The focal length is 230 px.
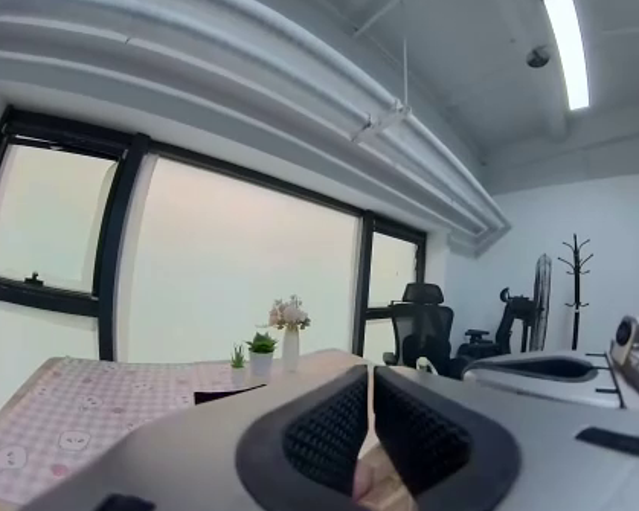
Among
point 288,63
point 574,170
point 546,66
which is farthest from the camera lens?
point 574,170

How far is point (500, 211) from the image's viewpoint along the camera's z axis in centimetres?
199.7

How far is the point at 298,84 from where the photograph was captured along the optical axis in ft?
3.079

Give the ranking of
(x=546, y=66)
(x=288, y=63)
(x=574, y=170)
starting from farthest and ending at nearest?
(x=574, y=170), (x=546, y=66), (x=288, y=63)

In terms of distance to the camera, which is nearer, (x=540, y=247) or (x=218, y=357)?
(x=218, y=357)

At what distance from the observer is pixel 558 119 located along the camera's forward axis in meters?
1.598

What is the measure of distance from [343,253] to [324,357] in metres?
0.938

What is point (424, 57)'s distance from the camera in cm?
163.3

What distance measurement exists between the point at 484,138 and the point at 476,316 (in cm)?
255.9

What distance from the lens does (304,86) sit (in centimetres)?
95.3

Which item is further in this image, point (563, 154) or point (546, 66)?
point (563, 154)

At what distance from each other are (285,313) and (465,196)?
6.229ft

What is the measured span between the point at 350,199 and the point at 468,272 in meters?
2.065

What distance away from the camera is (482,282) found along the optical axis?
2.566 metres

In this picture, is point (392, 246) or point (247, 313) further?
point (392, 246)

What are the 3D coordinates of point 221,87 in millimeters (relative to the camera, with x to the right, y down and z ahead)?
(-539, -850, 1027)

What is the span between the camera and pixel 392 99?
0.970m

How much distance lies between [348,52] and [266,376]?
2169 mm

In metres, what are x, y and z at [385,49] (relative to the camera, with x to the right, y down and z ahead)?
(0.513, -1.927, 1.642)

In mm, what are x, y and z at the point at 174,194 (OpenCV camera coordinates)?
(-854, -345, 1265)

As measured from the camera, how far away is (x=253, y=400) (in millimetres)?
80

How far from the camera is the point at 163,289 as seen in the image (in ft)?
4.023

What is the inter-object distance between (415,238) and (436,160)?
44.03 inches
